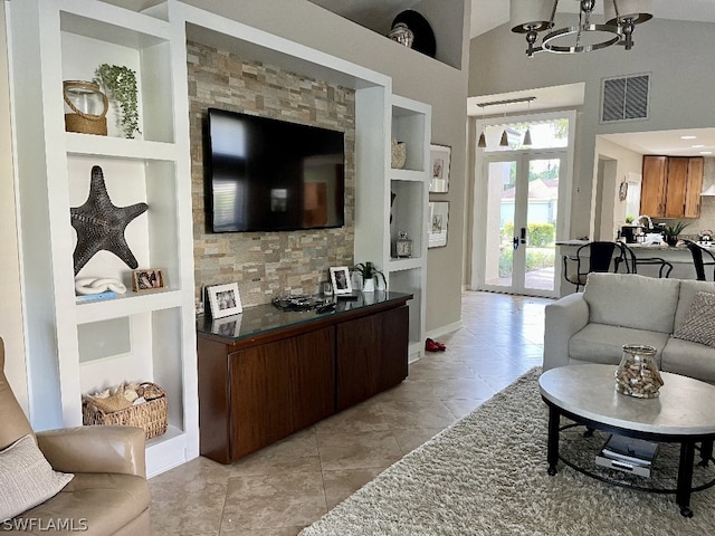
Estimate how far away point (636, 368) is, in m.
2.600
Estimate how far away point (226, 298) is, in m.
3.277
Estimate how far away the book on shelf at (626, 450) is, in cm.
261.9
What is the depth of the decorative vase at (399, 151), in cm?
457.4
